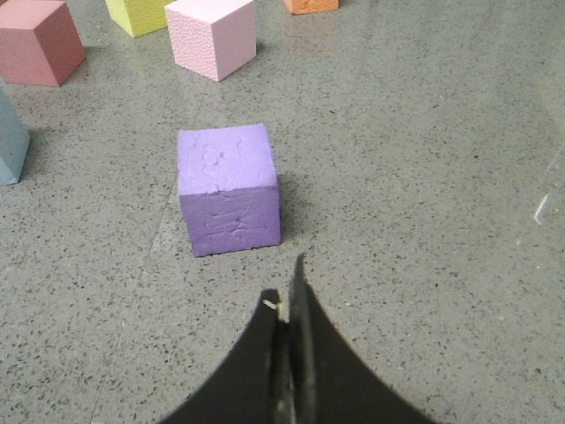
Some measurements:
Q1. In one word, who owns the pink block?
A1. Unknown

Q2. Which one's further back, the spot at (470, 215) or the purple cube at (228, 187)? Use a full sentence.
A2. Between the spot at (470, 215) and the purple cube at (228, 187), the greater distance from the camera belongs to the spot at (470, 215).

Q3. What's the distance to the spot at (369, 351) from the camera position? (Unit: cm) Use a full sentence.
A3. The distance from the camera to the spot at (369, 351) is 24.5 centimetres.

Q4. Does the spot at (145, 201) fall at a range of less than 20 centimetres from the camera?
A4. no

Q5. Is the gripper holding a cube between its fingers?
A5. No, it isn't.

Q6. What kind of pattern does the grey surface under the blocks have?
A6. Fine speckles

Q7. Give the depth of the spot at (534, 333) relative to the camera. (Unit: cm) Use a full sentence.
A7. The distance between the lens and the spot at (534, 333) is 25.0 centimetres.

